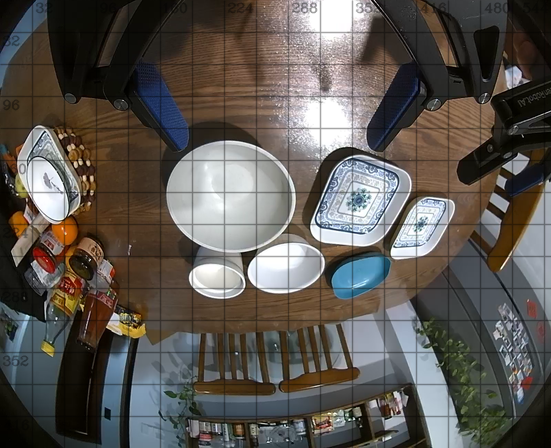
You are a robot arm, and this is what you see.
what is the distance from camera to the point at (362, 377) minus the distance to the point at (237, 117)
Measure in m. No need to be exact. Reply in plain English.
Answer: The range offset of the point at (362, 377) beyond the point at (237, 117) is 0.73 m.
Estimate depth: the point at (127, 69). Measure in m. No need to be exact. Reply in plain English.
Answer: The distance from the camera to the point at (127, 69) is 0.05 m.
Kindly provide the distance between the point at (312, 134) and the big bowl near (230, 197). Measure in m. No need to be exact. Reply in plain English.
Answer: The segment joining the point at (312, 134) and the big bowl near (230, 197) has a length of 0.13 m.
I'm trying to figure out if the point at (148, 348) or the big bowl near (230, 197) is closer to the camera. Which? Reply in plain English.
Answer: Between the point at (148, 348) and the big bowl near (230, 197), the one closer to the camera is the big bowl near (230, 197).
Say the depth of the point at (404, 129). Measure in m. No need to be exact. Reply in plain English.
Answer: The distance between the camera and the point at (404, 129) comes out to 0.24 m.
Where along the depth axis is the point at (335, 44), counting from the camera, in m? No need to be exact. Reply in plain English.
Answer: Measured from the camera, the point at (335, 44) is 0.18 m away.
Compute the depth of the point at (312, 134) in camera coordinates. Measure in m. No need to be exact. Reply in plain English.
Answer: The camera is separated from the point at (312, 134) by 0.24 m.
